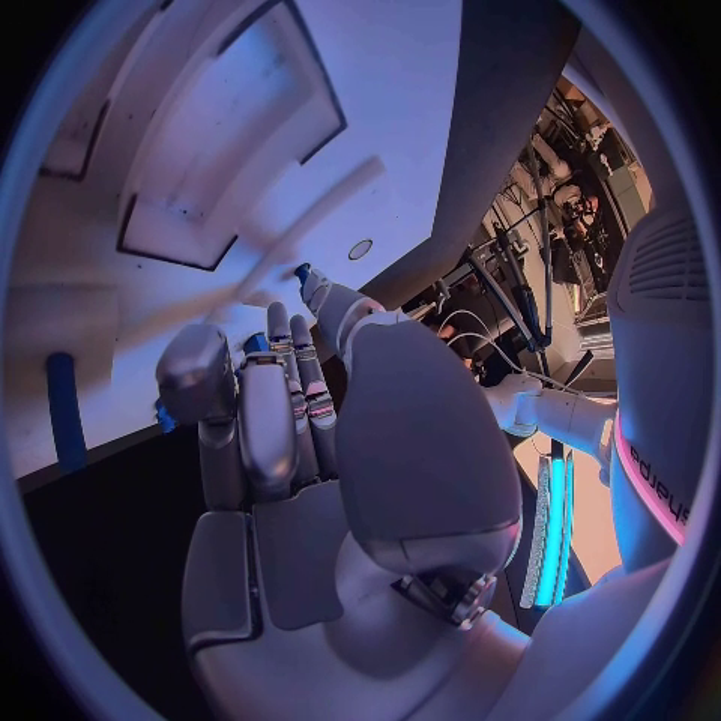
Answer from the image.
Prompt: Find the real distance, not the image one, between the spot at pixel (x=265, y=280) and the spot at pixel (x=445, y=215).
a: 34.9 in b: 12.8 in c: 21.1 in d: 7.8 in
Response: d

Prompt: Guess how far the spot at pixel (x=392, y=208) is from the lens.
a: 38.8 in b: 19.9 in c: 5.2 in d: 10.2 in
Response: c

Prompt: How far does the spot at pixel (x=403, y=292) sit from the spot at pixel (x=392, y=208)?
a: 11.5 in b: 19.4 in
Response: a

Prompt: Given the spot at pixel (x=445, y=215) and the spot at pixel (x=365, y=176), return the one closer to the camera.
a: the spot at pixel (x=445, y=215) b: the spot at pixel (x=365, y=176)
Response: b

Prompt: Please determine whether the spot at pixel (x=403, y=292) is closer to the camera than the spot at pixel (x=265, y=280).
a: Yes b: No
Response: b

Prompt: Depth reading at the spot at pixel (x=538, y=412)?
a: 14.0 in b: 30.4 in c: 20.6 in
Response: a

